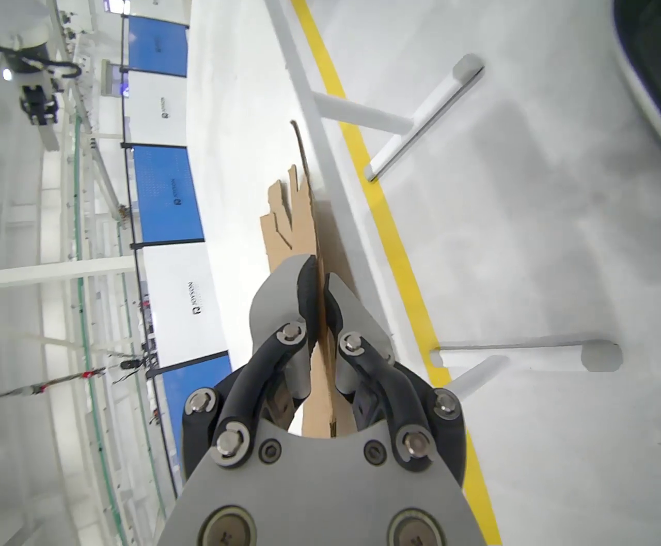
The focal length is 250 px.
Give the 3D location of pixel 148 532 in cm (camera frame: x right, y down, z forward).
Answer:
(-294.2, 426.7, 372.0)

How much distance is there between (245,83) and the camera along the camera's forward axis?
24.2cm

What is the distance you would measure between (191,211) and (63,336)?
411.8cm

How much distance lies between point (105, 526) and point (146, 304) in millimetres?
4522

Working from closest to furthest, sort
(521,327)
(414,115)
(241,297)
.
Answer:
(241,297) → (521,327) → (414,115)

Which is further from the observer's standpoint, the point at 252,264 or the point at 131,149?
the point at 131,149

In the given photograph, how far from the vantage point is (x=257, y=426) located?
6.4 centimetres

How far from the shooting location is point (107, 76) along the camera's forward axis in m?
4.79

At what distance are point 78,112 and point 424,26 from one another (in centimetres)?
746.7

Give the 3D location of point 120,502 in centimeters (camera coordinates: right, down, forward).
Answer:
(-358.9, 394.1, 393.2)

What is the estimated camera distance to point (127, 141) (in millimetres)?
3053

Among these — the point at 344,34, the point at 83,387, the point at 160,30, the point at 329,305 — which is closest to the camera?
the point at 329,305

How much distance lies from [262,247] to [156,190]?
3.57 metres

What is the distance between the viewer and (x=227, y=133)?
327mm

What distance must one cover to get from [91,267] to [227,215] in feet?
10.96

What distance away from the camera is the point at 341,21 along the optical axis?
1.02 m

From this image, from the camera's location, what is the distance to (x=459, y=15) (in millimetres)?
630

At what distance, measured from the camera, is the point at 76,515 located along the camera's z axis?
141.25 inches

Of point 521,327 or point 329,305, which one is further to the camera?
point 521,327

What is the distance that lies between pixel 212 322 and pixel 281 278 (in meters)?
2.94

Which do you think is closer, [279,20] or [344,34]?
[279,20]

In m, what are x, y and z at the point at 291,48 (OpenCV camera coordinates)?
(-0.023, -0.172, 0.175)

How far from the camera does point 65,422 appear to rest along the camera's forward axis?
4013mm
